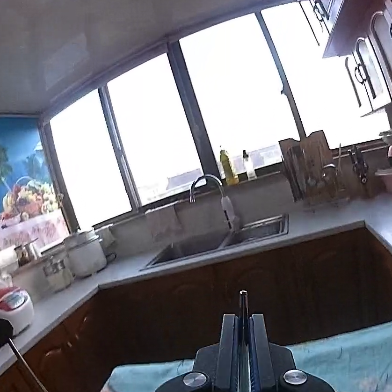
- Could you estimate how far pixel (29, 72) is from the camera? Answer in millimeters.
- 1600 mm
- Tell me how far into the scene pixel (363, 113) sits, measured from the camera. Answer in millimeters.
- 1417 mm
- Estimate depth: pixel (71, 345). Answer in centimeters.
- 112.6 cm
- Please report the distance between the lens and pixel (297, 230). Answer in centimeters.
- 118.7 cm
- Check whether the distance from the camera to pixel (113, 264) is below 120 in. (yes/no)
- yes
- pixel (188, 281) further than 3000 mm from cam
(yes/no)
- no
